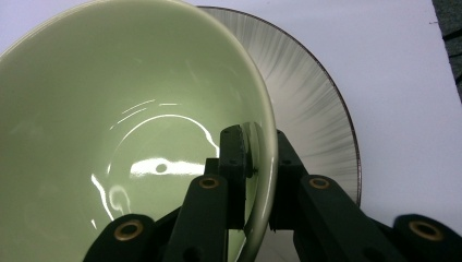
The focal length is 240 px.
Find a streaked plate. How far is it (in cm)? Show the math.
Location: (318, 117)
Opposite edges: (248, 14), (360, 191)
Span in the image = sqrt((360 - 248)^2 + (191 - 14)^2) = 209 px
True span ≈ 10.0 cm
Depth = focal length * true span / span in the image = 240 * 10.0 / 209 = 11.5 cm
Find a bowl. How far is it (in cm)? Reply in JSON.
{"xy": [109, 135], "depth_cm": 12.1}
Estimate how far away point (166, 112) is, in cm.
12.5
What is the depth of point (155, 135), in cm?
12.5
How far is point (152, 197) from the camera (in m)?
0.117
